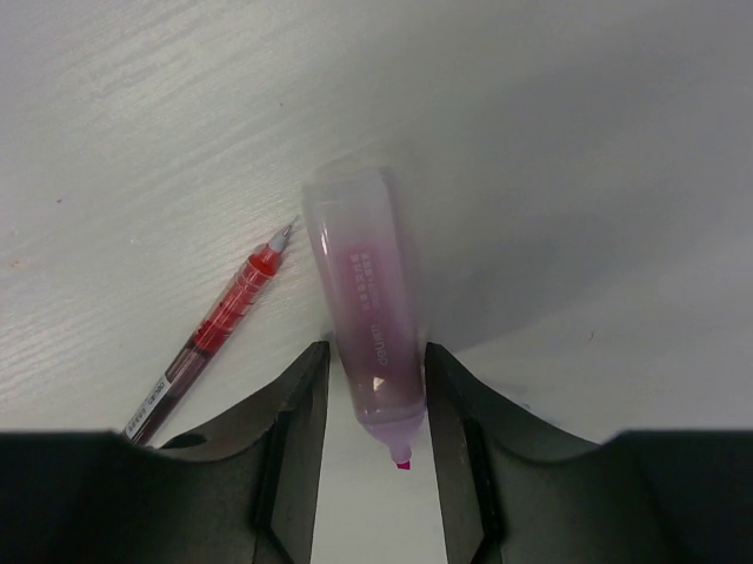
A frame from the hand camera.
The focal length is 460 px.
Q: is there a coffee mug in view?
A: no, there isn't one
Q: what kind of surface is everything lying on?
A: a plain, pale flat surface
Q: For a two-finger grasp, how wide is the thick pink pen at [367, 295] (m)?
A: 0.024 meters
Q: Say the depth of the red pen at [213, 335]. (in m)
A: 0.143 meters
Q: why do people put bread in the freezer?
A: freezing it keeps it from going stale or moldy for much longer.
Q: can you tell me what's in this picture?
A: a black gripper is reaching around a translucent pinkish tube-like item with a pointed tip, with a red pen lying next to it.
